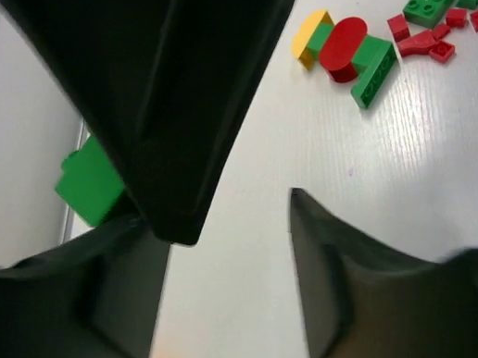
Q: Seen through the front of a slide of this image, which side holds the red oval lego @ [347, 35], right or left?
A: right
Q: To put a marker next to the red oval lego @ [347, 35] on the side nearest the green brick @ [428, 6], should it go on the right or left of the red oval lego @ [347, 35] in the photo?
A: right
